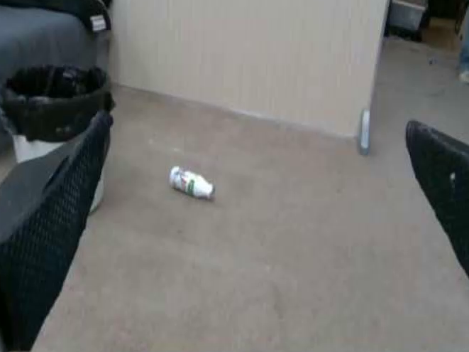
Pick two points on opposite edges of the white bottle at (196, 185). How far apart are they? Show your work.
Real size ≈ 14.3 cm
Endpoints: (169, 175), (213, 192)
Size in pixels = √((213 − 169)² + (192 − 175)²) = 47 px
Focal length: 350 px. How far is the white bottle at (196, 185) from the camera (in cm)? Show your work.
Depth = focal length × real size ÷ size in pixels = 350 × 14.3 ÷ 47 = 106.5 cm
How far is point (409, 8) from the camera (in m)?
3.993
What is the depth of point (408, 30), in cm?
409.5
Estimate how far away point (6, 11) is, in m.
1.265
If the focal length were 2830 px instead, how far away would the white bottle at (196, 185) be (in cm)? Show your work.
Depth = focal length × real size ÷ size in pixels = 2830 × 14.3 ÷ 47 = 861.0 cm
